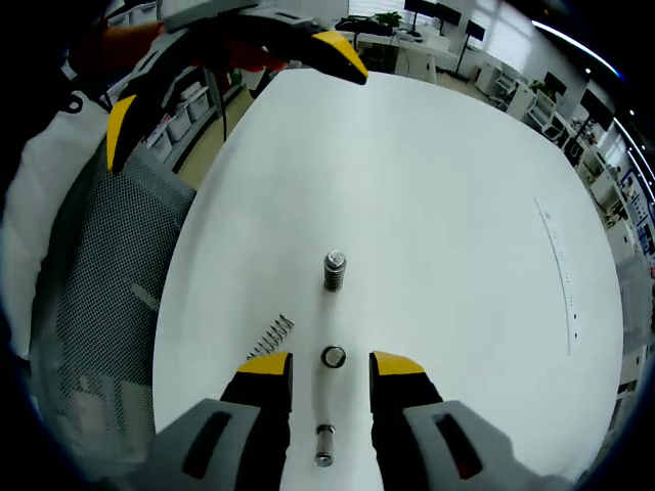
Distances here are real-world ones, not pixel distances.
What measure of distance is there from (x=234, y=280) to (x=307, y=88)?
17.57 inches

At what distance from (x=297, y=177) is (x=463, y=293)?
23.5 cm

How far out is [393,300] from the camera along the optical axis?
0.192 metres

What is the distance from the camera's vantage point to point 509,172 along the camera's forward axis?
0.949 feet

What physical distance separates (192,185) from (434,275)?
5.325ft

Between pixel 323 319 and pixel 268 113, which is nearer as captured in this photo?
pixel 323 319

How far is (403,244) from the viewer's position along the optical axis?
0.217m

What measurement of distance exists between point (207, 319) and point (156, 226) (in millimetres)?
149

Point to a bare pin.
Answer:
(324, 445)

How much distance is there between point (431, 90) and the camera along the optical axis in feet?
1.398

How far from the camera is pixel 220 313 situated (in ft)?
0.602

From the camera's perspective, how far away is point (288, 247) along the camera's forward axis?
0.214 metres

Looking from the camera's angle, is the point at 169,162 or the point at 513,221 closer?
the point at 513,221

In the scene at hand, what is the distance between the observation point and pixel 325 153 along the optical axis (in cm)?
27.6

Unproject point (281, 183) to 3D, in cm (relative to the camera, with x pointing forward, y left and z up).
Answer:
(25.1, 6.1, 8.6)

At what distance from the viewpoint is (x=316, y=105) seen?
1.119 ft

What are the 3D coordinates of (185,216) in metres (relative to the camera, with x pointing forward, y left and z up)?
(0.250, 0.205, 0.052)

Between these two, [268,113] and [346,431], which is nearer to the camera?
[346,431]
